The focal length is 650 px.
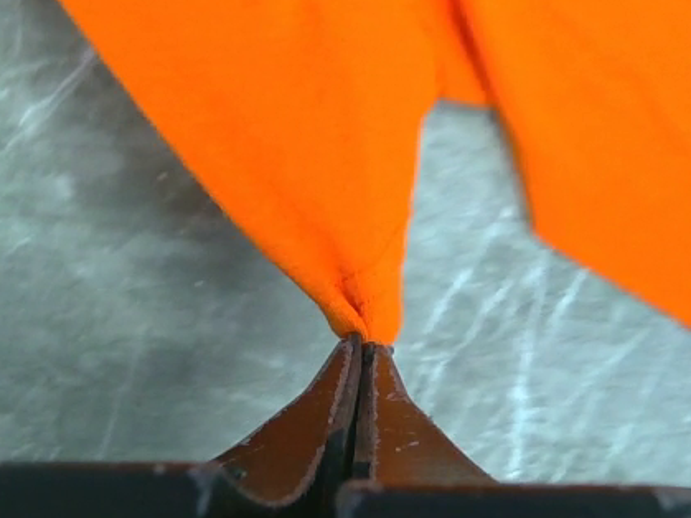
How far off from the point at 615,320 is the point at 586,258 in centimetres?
6.0

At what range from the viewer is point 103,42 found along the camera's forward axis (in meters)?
0.223

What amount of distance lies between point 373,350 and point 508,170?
23.6 cm

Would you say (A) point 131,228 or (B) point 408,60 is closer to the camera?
(A) point 131,228

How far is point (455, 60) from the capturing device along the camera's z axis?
0.316 metres

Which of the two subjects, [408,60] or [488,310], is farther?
[488,310]

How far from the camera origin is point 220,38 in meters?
0.236

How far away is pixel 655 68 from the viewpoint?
40.0cm

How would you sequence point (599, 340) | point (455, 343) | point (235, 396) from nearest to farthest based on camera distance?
point (235, 396), point (455, 343), point (599, 340)

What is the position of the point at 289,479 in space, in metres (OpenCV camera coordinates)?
(-0.006, 0.025, 0.073)

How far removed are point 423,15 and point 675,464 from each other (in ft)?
1.335

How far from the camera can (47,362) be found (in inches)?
9.35

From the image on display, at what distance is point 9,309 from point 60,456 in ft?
0.193

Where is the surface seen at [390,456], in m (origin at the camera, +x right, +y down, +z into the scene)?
(0.006, 0.025, 0.082)

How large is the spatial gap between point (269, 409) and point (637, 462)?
0.317 metres

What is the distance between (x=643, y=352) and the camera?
0.445 m

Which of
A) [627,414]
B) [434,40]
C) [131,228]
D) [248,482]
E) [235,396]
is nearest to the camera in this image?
[248,482]

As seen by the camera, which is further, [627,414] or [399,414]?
[627,414]

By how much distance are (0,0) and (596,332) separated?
14.18 inches

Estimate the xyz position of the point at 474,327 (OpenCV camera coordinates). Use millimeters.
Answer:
(71, 38, 349)

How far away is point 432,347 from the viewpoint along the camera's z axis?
0.336m

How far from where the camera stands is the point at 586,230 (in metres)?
0.388

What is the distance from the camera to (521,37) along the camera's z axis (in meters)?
0.334
